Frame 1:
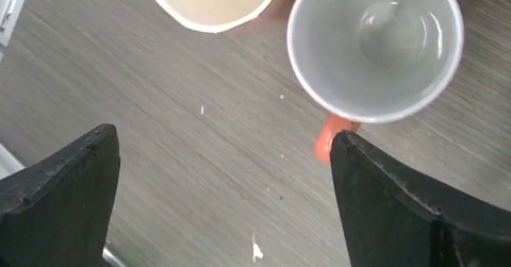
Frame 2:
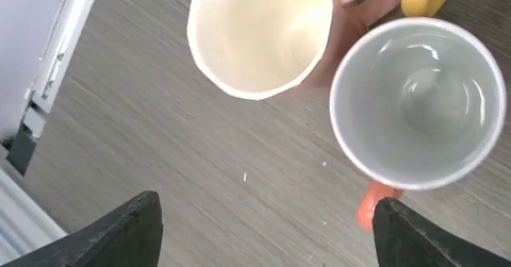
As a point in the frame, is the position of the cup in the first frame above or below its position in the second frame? Above
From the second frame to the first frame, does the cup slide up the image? Yes
